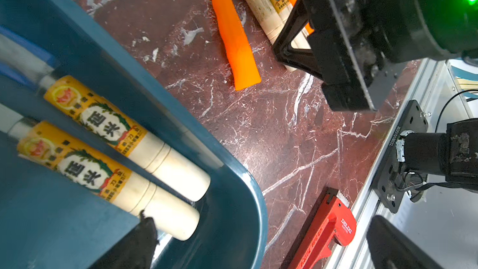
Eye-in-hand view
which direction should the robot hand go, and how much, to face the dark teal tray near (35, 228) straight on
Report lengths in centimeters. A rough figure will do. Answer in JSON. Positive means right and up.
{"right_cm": -15, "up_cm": -4}
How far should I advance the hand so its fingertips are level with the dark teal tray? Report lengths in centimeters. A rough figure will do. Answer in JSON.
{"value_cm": 3}
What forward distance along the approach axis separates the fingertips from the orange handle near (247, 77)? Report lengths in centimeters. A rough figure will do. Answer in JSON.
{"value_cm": 15}
